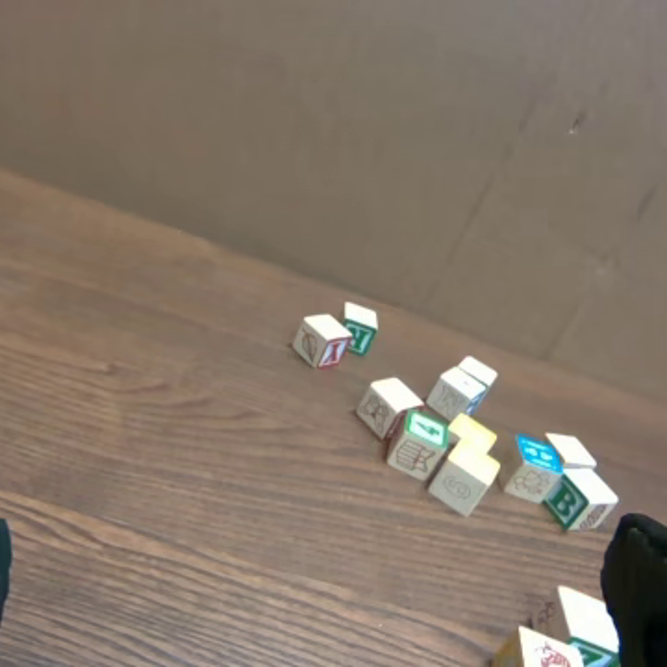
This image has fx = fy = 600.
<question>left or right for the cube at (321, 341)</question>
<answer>Right!</answer>
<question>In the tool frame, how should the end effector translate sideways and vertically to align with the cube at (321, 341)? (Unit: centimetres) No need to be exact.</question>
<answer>It's 3cm right and 14cm down in the gripper's frame.</answer>
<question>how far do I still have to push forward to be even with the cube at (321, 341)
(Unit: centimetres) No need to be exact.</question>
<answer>35cm more.</answer>
